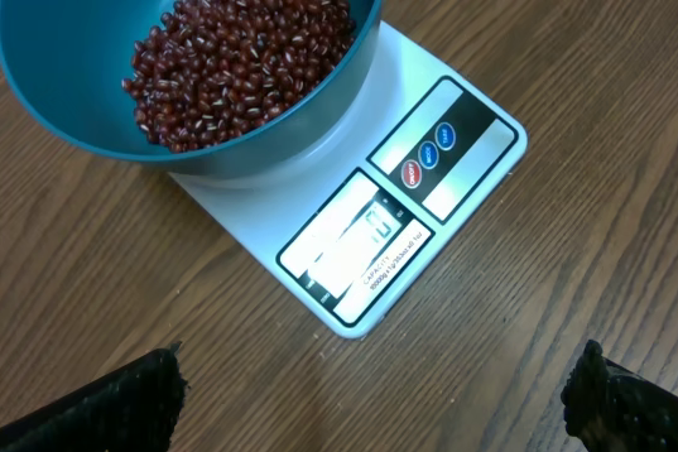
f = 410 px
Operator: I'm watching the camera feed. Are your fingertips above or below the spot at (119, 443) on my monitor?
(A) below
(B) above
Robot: (B) above
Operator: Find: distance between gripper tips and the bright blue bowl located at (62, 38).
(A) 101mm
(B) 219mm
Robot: (B) 219mm
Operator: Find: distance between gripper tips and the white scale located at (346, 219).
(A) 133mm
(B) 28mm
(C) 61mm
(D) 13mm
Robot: (A) 133mm
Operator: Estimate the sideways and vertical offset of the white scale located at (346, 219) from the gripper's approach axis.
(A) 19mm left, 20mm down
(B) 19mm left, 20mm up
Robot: (A) 19mm left, 20mm down
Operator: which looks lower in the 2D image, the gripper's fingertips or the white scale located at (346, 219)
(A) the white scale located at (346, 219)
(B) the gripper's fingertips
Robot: (B) the gripper's fingertips
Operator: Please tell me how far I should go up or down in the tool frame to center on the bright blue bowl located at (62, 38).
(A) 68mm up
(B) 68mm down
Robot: (A) 68mm up
